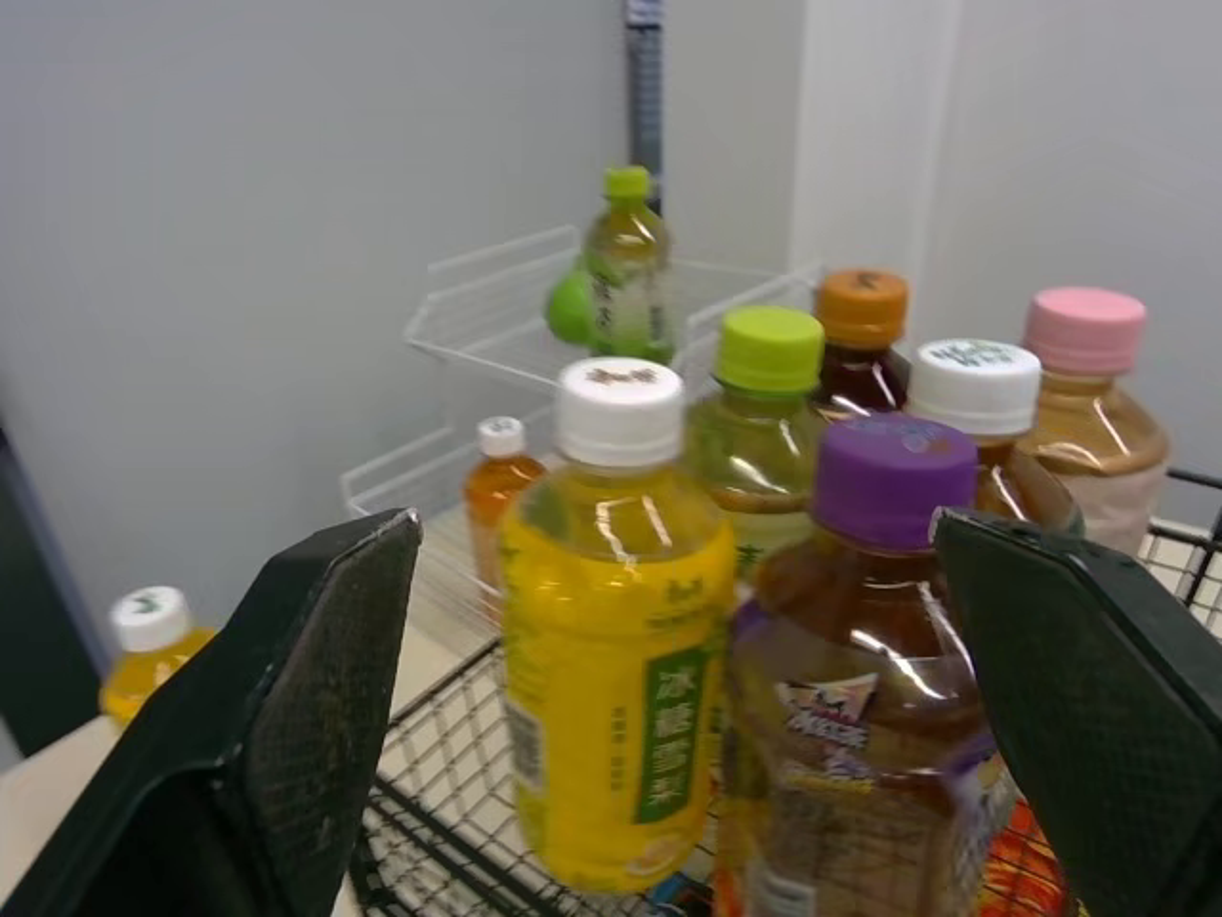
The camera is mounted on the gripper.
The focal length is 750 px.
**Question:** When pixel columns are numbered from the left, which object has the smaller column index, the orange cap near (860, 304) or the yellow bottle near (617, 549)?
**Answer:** The yellow bottle.

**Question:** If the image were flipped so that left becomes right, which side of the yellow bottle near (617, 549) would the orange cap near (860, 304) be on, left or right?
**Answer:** Left.

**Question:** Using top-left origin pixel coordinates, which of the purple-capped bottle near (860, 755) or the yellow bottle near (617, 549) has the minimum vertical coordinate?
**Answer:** The yellow bottle.

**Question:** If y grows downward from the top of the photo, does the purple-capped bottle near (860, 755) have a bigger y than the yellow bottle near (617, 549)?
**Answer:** Yes.

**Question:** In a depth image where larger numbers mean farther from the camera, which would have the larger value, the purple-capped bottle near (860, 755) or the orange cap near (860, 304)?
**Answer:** The orange cap.

